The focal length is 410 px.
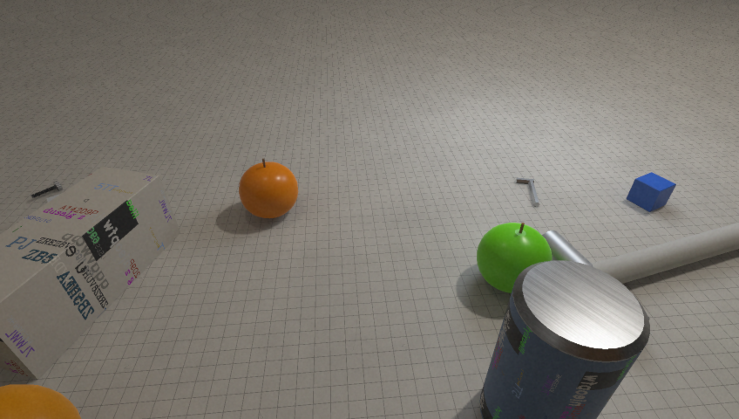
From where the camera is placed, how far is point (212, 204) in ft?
1.592

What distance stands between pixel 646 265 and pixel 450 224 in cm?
18.5

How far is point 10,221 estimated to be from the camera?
462 millimetres

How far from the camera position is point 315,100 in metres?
0.735

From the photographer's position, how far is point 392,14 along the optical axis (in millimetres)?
1285

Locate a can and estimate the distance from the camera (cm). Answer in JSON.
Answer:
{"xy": [563, 344], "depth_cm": 19.3}

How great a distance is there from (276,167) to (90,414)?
262mm

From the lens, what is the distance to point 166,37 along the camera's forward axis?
1083mm

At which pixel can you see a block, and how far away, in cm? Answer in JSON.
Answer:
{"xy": [650, 191], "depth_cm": 46.1}

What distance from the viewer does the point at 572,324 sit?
200 millimetres

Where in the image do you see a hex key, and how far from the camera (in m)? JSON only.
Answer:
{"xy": [532, 188], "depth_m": 0.498}

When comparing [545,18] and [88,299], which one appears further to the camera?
[545,18]

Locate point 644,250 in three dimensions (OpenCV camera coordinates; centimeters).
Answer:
(25.7, 3.9, 38.2)

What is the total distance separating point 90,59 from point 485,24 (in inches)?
40.06

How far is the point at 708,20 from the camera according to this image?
3.946 feet

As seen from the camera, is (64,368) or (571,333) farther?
(64,368)

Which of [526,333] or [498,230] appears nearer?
[526,333]

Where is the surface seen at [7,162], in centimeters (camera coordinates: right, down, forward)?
(-50.1, -6.4, 56.5)

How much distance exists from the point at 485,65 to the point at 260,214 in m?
0.659

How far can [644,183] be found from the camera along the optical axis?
0.465 metres
